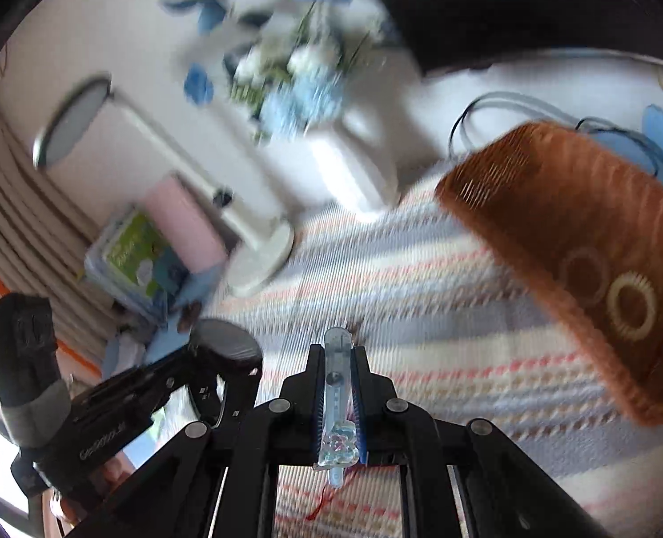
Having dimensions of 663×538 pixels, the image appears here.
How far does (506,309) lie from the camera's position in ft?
0.665

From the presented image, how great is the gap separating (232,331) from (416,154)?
383mm

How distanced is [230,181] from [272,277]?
0.232 meters

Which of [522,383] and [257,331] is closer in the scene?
[522,383]

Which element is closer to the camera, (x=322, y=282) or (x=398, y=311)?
(x=398, y=311)

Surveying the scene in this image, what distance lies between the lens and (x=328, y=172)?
342 millimetres

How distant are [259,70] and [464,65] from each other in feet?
0.726

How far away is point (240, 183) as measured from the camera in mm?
513

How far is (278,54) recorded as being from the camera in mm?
232

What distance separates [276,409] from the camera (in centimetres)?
7.2

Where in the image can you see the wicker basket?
(573, 236)

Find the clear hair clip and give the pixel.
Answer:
[336,400]

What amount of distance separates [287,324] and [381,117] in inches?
13.02

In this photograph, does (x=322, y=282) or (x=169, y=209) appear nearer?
(x=322, y=282)

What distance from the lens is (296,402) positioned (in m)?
0.080

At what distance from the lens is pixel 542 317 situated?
0.177 meters

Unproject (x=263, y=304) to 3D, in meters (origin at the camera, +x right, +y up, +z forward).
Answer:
(-0.106, -0.055, 0.413)

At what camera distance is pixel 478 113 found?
312 mm

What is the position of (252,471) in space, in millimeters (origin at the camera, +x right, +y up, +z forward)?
(-19, -47, 49)
